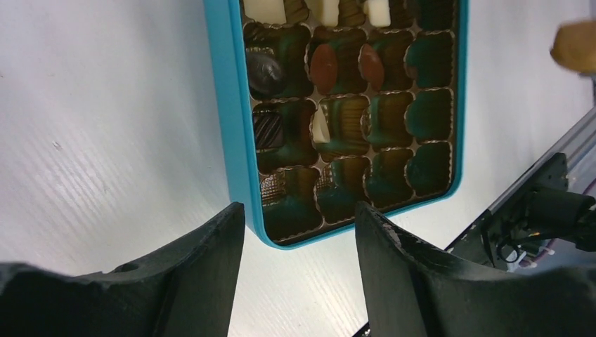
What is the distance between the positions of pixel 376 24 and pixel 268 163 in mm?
125

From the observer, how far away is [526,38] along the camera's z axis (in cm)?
36.7

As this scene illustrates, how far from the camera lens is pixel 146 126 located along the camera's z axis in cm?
18.9

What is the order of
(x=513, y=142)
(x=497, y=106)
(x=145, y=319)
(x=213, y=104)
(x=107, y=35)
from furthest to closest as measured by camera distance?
(x=513, y=142) > (x=497, y=106) > (x=213, y=104) > (x=107, y=35) > (x=145, y=319)

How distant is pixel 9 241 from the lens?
0.546ft

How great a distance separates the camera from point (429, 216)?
0.335 metres

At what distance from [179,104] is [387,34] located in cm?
15.2

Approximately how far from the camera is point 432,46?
235 millimetres

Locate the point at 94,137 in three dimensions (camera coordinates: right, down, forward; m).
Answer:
(-0.122, -0.019, 0.177)

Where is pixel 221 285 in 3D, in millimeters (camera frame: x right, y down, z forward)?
(-28, 40, 105)

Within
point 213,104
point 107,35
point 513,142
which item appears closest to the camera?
point 107,35

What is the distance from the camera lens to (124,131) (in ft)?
0.602

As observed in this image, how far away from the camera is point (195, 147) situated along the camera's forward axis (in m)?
0.205

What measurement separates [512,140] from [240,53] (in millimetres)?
385

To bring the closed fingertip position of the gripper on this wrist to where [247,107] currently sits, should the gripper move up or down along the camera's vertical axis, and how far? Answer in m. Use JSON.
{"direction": "up", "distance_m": 0.051}

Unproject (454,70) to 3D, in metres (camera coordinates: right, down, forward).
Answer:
(0.120, -0.078, 0.238)

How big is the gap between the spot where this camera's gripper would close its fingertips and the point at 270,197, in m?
0.085

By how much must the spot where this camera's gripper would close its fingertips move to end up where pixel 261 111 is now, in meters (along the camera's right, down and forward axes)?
(-0.025, -0.057, 0.051)

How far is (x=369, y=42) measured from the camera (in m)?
0.214

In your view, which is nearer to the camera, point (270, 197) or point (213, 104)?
point (213, 104)

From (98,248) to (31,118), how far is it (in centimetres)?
8.3

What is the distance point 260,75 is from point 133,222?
12.4 centimetres

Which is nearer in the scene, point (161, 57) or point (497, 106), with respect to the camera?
point (161, 57)

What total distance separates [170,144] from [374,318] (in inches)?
6.28

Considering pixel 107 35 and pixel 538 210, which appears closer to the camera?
pixel 107 35

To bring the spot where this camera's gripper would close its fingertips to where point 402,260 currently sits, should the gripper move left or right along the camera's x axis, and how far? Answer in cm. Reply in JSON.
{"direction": "right", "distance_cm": 2.8}

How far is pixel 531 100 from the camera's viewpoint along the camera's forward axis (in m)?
0.396
